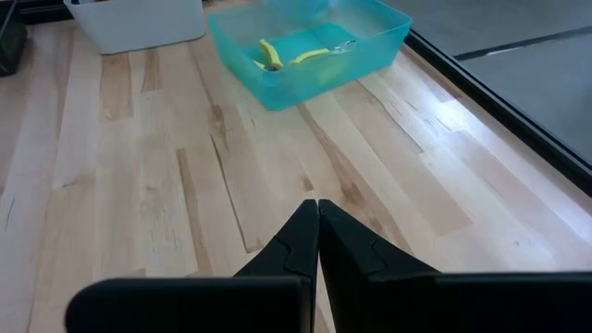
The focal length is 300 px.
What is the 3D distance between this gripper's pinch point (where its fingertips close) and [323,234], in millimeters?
16

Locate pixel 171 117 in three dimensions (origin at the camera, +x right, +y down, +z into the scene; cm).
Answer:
(-15.9, -6.2, 39.3)

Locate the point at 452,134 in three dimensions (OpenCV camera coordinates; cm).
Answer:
(20.0, -3.9, 37.8)

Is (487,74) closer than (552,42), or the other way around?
(487,74)

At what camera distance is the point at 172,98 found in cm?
41.9

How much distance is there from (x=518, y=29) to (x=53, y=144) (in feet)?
9.80

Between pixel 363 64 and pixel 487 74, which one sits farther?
pixel 487 74

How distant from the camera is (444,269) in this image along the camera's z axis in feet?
0.88

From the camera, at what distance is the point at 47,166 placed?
0.34 m

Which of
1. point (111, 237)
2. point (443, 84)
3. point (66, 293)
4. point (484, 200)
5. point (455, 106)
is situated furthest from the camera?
point (443, 84)

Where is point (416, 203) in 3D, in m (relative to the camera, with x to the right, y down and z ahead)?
(0.127, 0.040, 0.313)

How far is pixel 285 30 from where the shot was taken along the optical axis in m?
0.52

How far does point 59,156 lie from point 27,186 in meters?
0.04

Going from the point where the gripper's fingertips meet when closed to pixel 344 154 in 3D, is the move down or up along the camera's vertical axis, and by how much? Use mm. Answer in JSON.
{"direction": "up", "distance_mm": 32}

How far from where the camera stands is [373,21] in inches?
19.87

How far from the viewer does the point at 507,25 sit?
235.2 cm

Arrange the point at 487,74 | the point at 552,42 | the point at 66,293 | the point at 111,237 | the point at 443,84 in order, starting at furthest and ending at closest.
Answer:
1. the point at 552,42
2. the point at 487,74
3. the point at 443,84
4. the point at 111,237
5. the point at 66,293

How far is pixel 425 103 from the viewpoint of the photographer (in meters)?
0.42

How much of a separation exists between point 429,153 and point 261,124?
0.682 feet

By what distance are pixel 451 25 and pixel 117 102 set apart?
2.62 meters

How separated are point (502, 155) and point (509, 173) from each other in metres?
0.03

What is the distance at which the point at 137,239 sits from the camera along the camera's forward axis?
0.28 meters

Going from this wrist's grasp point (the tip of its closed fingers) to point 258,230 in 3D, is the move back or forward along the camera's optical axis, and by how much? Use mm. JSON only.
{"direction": "forward", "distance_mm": 182}

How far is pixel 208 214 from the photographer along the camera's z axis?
302mm

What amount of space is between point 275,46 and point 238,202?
0.31 m

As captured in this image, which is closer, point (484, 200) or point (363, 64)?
point (484, 200)

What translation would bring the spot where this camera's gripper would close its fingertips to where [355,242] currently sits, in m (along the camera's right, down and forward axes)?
(0.005, 0.001, -0.035)
